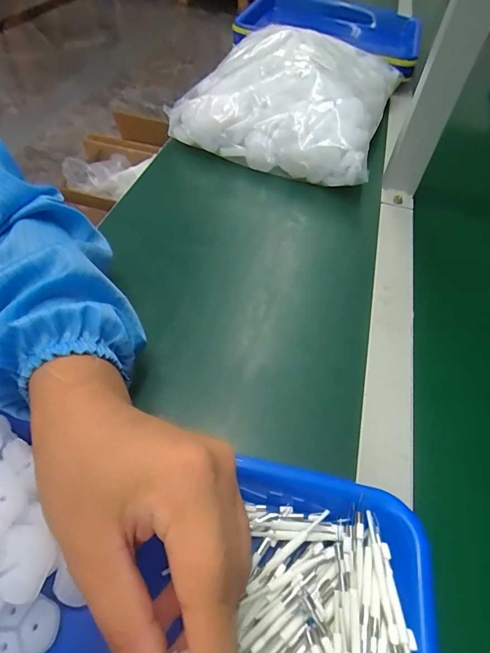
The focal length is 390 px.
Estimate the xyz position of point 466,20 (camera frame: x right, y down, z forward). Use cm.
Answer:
(20.2, -27.9, 35.7)

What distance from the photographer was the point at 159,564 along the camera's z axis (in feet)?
0.545

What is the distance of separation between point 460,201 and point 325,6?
1.772 ft

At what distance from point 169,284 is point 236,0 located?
2.317 m

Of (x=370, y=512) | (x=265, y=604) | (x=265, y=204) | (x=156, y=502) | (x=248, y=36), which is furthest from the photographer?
(x=248, y=36)

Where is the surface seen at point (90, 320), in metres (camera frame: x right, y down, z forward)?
(-0.095, -0.004, 0.240)

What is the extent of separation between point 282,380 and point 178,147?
13.82 inches

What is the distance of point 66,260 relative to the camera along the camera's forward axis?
255 mm

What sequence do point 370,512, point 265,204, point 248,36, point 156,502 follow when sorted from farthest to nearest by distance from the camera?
point 248,36 > point 265,204 > point 370,512 > point 156,502

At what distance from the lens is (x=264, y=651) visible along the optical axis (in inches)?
7.94

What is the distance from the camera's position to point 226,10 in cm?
205.9

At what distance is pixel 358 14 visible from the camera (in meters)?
0.742

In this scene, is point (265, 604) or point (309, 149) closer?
point (265, 604)

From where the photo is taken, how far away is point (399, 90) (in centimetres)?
70.2

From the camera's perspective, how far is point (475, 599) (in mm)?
639

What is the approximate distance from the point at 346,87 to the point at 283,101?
0.264 feet

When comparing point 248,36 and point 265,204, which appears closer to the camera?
point 265,204

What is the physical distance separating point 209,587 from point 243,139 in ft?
1.555

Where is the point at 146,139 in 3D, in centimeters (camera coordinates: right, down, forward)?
(-24.3, -46.2, 96.5)

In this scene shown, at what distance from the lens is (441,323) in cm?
67.1

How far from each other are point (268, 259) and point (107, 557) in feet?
1.029

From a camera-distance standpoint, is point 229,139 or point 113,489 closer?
point 113,489

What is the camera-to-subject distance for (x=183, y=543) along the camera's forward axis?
14.6 cm
